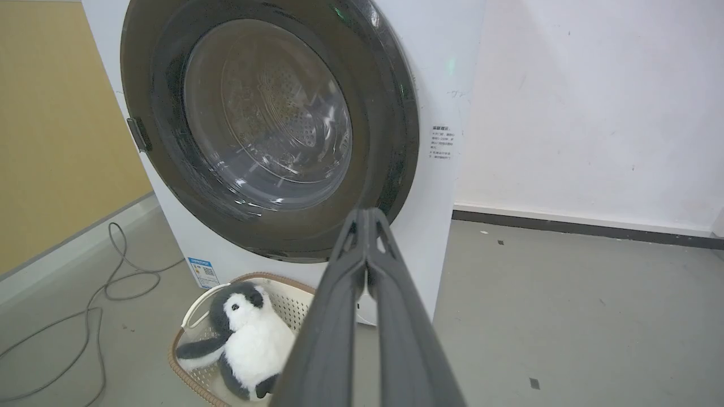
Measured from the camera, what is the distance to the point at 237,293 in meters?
0.553

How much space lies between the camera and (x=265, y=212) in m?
0.528

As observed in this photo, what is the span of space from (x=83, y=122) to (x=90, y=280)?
0.521 meters

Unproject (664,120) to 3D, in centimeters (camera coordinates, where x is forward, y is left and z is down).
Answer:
(69.9, -81.8, -21.9)

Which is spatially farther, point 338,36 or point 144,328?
point 144,328

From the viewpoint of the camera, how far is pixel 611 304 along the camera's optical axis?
698 millimetres

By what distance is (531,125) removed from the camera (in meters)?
0.792

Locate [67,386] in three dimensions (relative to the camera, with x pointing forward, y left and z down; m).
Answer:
(0.562, 0.650, 0.410)

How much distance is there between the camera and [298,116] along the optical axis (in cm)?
47.5

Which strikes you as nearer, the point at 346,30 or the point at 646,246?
the point at 346,30

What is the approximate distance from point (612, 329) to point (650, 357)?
85mm

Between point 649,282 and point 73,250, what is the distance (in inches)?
72.44

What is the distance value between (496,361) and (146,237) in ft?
3.994

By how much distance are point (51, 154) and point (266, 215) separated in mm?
854

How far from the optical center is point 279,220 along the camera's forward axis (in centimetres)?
51.8

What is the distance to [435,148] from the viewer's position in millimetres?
393

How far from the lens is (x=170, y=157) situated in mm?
503

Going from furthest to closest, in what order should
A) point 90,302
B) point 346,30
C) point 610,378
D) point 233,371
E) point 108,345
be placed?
point 90,302
point 108,345
point 610,378
point 233,371
point 346,30

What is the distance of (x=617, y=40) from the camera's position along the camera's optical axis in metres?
0.634

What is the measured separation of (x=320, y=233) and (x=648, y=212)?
103.9 cm

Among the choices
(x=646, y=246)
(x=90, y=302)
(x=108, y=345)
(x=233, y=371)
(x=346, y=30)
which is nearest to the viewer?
(x=346, y=30)

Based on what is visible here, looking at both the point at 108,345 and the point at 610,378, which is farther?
the point at 108,345

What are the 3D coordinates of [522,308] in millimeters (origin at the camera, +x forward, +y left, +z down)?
(709, -420, 277)
